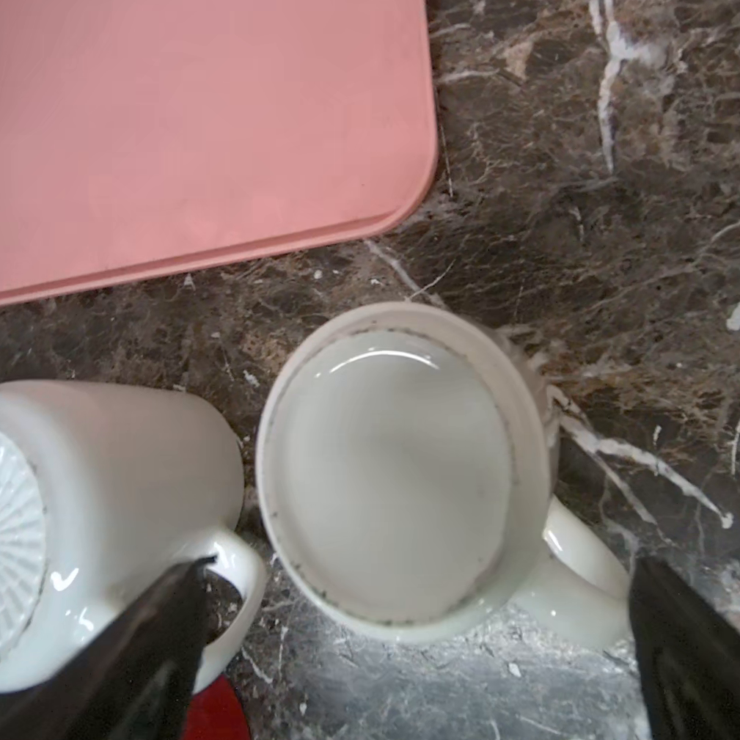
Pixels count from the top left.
Q: From the wrist camera's view, if the gripper slides left, is it moving away from or toward the white mug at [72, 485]?
A: Toward
Q: Which direction, left or right, would you tug the white mug to get it nearer the middle of the image?
A: Right
